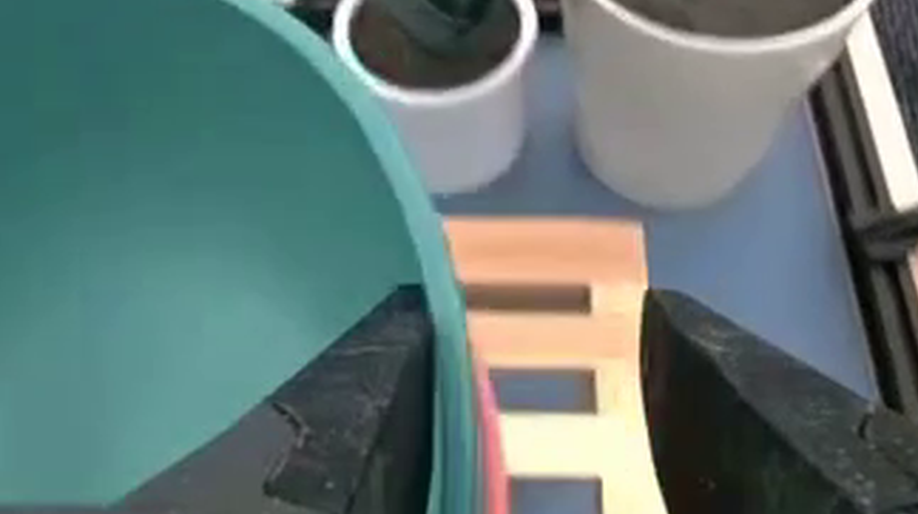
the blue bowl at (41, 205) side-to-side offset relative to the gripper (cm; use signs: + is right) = -9
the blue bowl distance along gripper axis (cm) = 6
